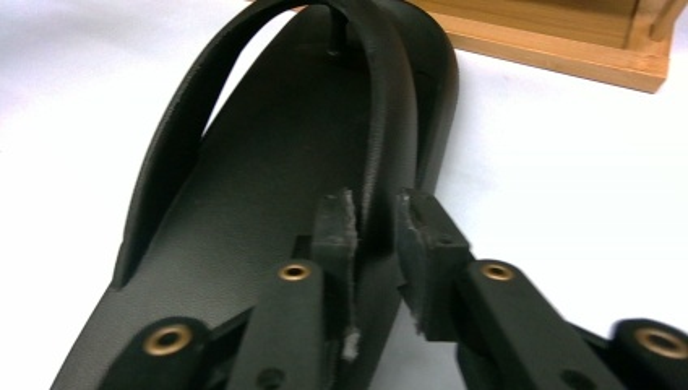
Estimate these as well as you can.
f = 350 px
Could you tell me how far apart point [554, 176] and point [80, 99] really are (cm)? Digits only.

28.7

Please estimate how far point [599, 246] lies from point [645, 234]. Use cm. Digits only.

1.9

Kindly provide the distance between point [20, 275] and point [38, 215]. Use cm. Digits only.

3.4

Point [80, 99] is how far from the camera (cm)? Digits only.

23.3

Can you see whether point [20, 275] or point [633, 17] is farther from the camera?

point [633, 17]

